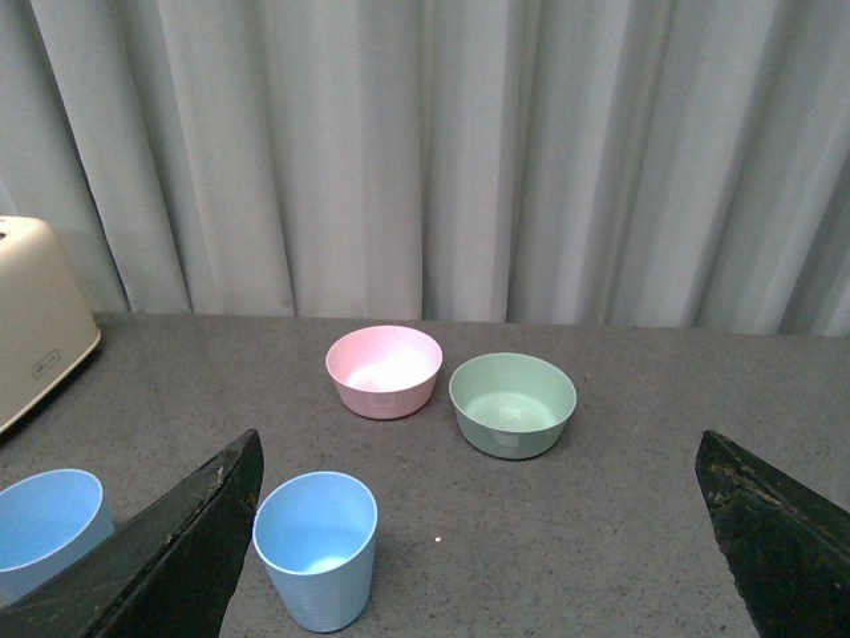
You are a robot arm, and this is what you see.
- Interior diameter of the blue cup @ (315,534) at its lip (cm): 7
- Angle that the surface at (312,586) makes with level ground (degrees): 85
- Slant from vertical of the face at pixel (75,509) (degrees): 15
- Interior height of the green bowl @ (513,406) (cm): 4
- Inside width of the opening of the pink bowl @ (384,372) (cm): 11
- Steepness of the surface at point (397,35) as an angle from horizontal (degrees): 88
